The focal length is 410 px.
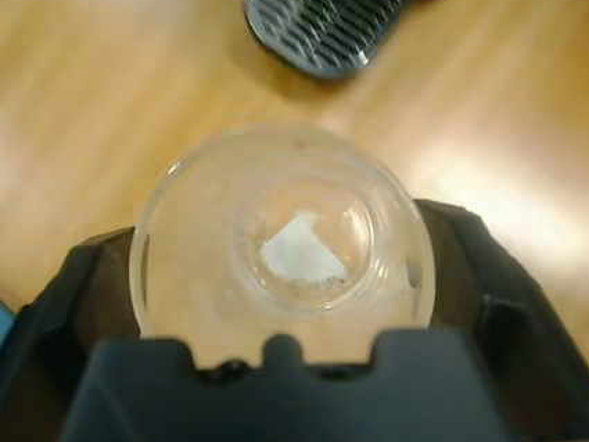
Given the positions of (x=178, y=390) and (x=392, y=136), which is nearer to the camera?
(x=178, y=390)

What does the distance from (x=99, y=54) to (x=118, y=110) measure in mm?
41

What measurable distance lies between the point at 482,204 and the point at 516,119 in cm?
5.5

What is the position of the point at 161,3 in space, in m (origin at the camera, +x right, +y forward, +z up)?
(-0.089, 0.280, 0.144)

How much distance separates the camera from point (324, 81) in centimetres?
26.8

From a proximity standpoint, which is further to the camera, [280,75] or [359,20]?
[280,75]

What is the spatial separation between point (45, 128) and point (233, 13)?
0.147 metres

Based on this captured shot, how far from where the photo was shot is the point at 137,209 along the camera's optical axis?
10.41 inches

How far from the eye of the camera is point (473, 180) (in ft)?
0.838

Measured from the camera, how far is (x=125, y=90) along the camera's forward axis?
0.899 ft

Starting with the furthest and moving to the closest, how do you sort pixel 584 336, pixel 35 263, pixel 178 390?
pixel 35 263, pixel 584 336, pixel 178 390

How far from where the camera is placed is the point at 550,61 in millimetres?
262

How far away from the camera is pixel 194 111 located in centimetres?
27.0

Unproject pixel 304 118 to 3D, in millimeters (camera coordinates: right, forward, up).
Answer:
(6, 266, 64)

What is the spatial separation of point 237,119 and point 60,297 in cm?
20.3

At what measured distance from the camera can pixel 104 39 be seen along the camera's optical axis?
279 millimetres

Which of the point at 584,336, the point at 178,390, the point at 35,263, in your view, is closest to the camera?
the point at 178,390

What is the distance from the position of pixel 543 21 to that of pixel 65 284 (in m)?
0.302

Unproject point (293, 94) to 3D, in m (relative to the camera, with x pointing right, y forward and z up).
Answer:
(-0.001, 0.268, 0.080)

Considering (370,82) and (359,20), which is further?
(370,82)

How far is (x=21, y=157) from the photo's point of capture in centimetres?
27.2

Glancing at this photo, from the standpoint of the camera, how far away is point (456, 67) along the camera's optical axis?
0.868 ft
